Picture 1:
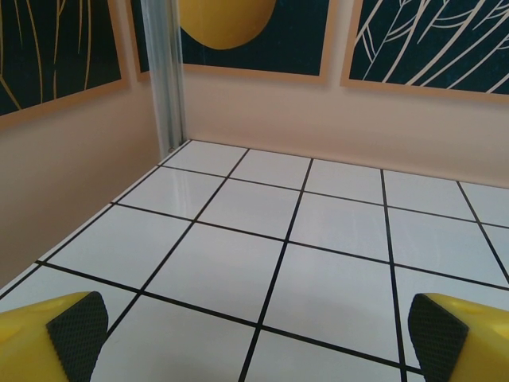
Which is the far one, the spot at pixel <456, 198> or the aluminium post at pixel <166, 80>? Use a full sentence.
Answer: In terms of distance to the camera, between the spot at pixel <456, 198> and the aluminium post at pixel <166, 80> the larger belongs to the aluminium post at pixel <166, 80>.
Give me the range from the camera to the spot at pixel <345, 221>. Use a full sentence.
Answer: The z-distance from the camera to the spot at pixel <345, 221> is 13.5 inches.
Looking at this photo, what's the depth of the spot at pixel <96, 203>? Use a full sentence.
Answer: The image puts the spot at pixel <96, 203> at a depth of 16.1 inches.
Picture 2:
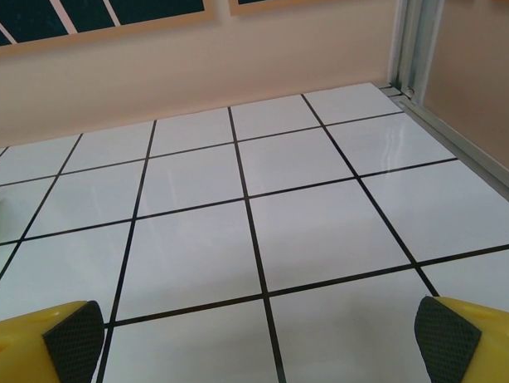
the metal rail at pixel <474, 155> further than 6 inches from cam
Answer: yes
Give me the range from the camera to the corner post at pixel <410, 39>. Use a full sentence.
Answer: Along the camera's viewing axis, the corner post at pixel <410, 39> is 17.1 inches out.
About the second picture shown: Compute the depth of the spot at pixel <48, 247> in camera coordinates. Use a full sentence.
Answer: The spot at pixel <48, 247> lies at roughly 10.6 inches from the camera.
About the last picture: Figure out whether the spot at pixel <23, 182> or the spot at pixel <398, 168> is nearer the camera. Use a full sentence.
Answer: Between the spot at pixel <398, 168> and the spot at pixel <23, 182>, the one that comes first in depth is the spot at pixel <398, 168>.
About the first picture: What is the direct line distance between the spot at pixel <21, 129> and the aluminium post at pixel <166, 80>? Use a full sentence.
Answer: The distance separating the spot at pixel <21, 129> and the aluminium post at pixel <166, 80> is roughly 9.3 inches.
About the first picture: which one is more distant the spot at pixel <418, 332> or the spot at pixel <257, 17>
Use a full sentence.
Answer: As for the spot at pixel <418, 332> and the spot at pixel <257, 17>, the farther away is the spot at pixel <257, 17>.
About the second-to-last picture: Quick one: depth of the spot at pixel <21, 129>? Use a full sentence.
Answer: From the look of it, the spot at pixel <21, 129> is 11.6 inches from the camera.
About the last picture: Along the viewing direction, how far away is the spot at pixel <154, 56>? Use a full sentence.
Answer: From where the picture was taken, the spot at pixel <154, 56> is about 16.6 inches away.
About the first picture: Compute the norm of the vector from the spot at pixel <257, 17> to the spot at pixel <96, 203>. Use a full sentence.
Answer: The distance separating the spot at pixel <257, 17> and the spot at pixel <96, 203> is roughly 13.1 inches.
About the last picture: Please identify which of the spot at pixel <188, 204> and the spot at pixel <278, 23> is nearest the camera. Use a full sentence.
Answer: Between the spot at pixel <188, 204> and the spot at pixel <278, 23>, the one more in the foreground is the spot at pixel <188, 204>.
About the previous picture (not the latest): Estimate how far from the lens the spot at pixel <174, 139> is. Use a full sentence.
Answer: The distance between the camera and the spot at pixel <174, 139> comes out to 21.0 inches.
